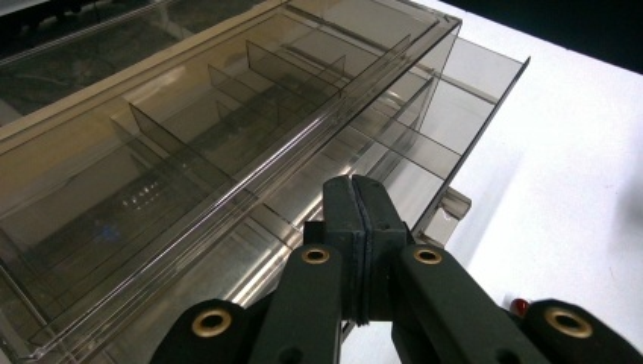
What's the range from the camera to the spot at pixel (169, 252)? No need to be exact.

Looking through the camera, the spot at pixel (169, 252) is about 9 cm away.

Next: depth of the spot at pixel (442, 53) minus depth of the spot at pixel (200, 348). No need to be exact.

The depth offset of the spot at pixel (442, 53) relative to the spot at pixel (200, 348) is 14 cm.

For the spot at pixel (483, 310) and the spot at pixel (275, 167), which is farther from the camera?

When the spot at pixel (483, 310) and the spot at pixel (275, 167) are compared by camera distance, the farther is the spot at pixel (275, 167).

How far away does the spot at pixel (514, 140) sit from the point where this was shot? No need to be exact.

Looking through the camera, the spot at pixel (514, 140) is about 28 cm away.

What's the distance to the spot at pixel (407, 261) from the camera position? No need to be exact.

From the lens, the spot at pixel (407, 261) is about 7 cm away.

Calculate the distance from the spot at pixel (200, 348) to the spot at pixel (514, 140). No need to be exact.

The actual distance between the spot at pixel (200, 348) and the spot at pixel (514, 140) is close to 30 cm.

